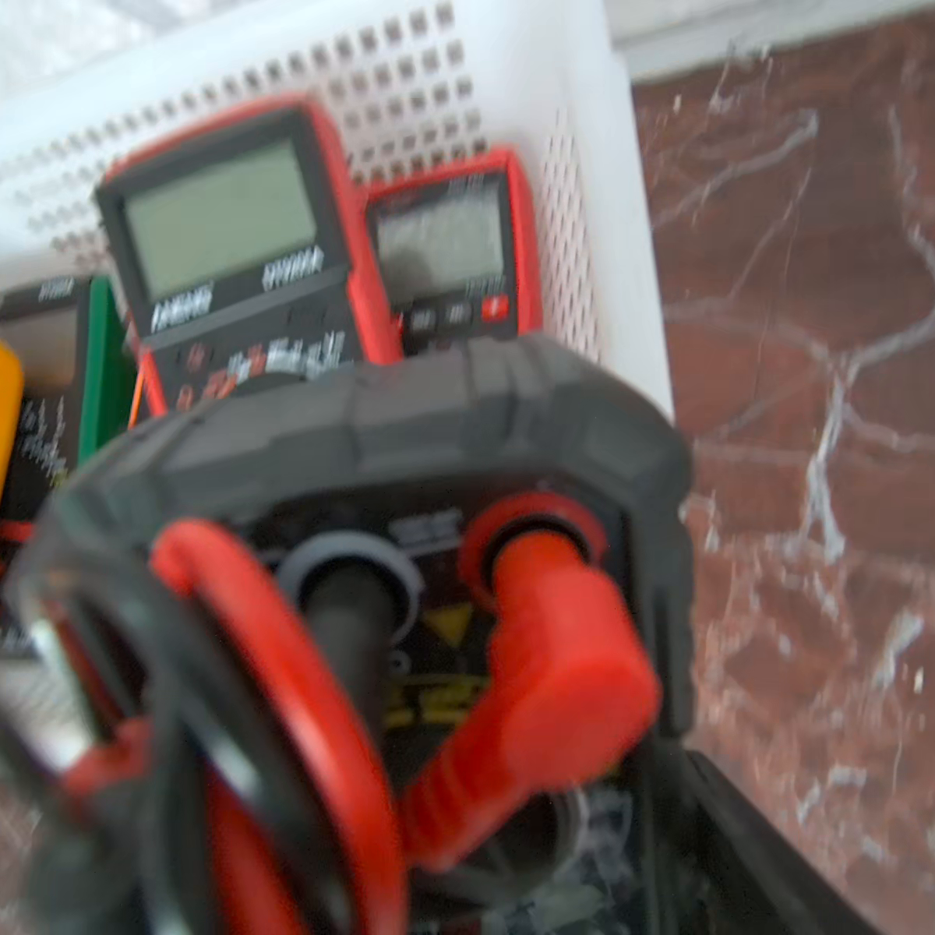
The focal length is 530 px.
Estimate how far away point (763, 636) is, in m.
0.24
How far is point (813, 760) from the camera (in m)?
0.23
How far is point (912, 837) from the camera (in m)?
0.22
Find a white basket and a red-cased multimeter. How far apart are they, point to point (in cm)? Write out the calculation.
White basket: at (441, 79), depth ≈ 21.6 cm
Red-cased multimeter: at (248, 274), depth ≈ 17.6 cm
Difference in the image plane ≈ 10.9 cm
Depth difference = 21.6 − 17.6 = 4.0 cm
Total distance = √(difference in the image plane² + depth difference²) = √(10.9² + 4.0²) = 11.6 cm
